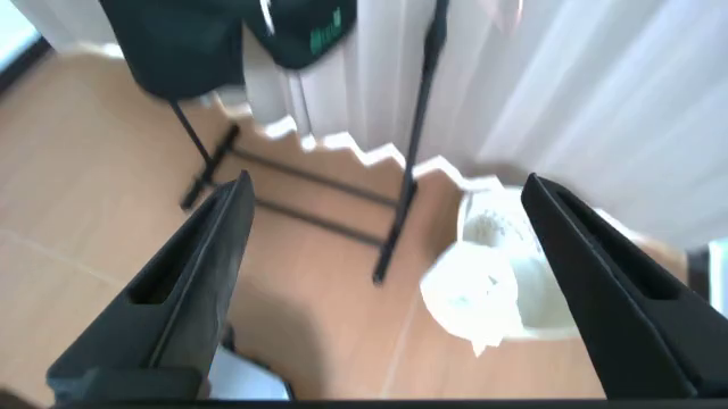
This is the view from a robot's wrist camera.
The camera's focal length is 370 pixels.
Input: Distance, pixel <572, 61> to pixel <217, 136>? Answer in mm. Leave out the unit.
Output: 1313
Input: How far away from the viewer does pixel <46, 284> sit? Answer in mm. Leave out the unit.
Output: 1231
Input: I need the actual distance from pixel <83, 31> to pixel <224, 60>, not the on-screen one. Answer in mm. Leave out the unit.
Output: 1287
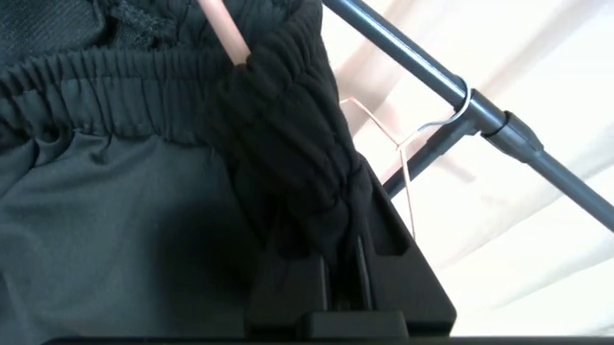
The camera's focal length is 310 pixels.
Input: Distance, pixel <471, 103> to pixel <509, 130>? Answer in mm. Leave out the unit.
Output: 59
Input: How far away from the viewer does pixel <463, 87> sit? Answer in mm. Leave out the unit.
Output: 356
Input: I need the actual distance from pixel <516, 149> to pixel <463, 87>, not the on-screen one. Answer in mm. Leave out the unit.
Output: 105
